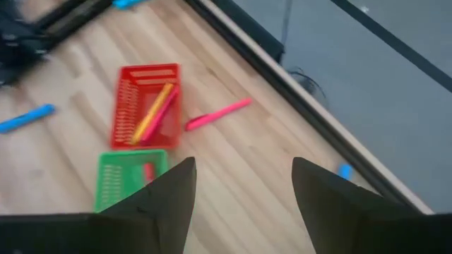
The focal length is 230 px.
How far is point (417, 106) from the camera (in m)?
1.260
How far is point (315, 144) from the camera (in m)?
0.405
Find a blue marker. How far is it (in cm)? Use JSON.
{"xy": [46, 109], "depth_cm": 45.7}
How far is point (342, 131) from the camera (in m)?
0.394
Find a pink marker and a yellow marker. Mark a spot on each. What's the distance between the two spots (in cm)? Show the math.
Pink marker: pixel (207, 118), depth: about 42.6 cm
Yellow marker: pixel (164, 94), depth: about 43.9 cm
Difference in the image plane: about 9.8 cm
Depth difference = 43.9 - 42.6 = 1.3 cm
Distance = sqrt(difference in the image plane^2 + depth difference^2) = sqrt(9.8^2 + 1.3^2) = 9.9 cm
